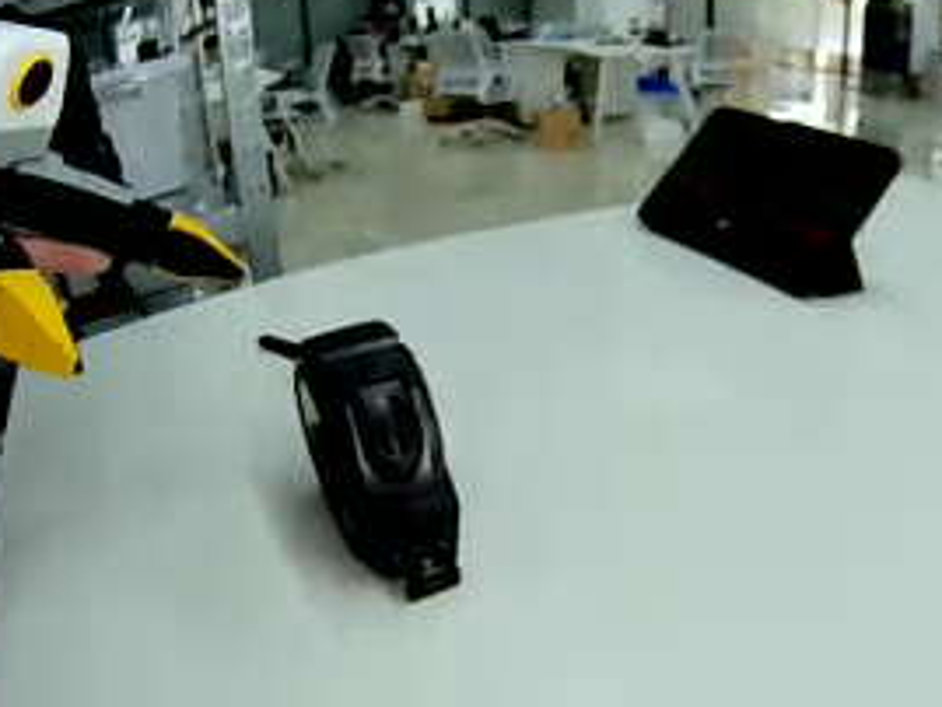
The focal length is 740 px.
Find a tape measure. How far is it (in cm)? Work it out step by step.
Location: (376, 446)
Endpoints: (332, 335), (438, 594)
Size in pixels = sqrt((438 - 332)^2 + (594 - 335)^2) = 280 px
True size ≈ 10.9 cm
Distance from the camera = focal length * true size / size in pixels = 740 * 10.9 / 280 = 28.8 cm
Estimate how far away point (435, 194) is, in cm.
332.4
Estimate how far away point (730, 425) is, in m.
0.373
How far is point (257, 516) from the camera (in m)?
0.327
